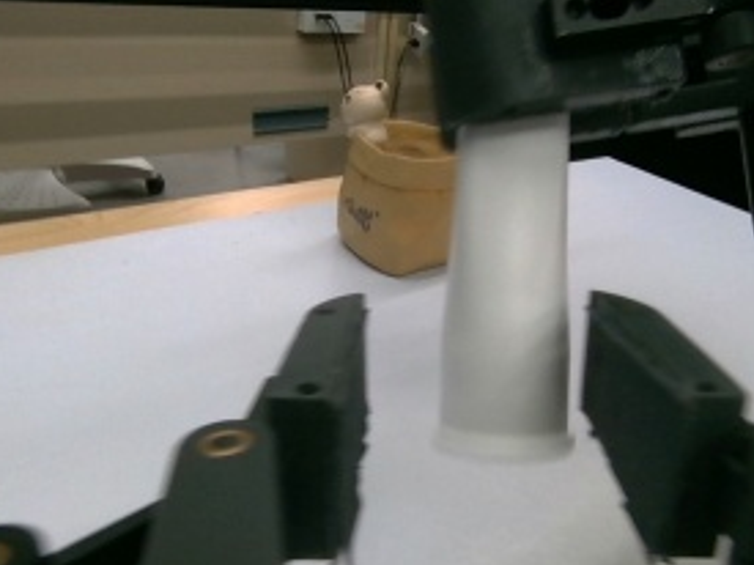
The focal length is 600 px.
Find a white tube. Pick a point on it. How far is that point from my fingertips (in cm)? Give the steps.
Where the fingertips would meet: pixel (465, 346), depth ≈ 11.4 cm
White tube: pixel (505, 346), depth ≈ 10.9 cm
Ahead = object depth − fingertip depth = 10.9 − 11.4 = -0.5 cm
Right of the fingertips ≈ 0.7 cm
Down from the fingertips ≈ 0.0 cm
Straight-line distance = √(ahead² + right² + down²) = √((-0.5)² + 0.7² + 0.0²) = 0.9 cm
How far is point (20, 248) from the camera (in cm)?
40.0
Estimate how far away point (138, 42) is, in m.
1.251
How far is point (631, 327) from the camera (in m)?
0.090
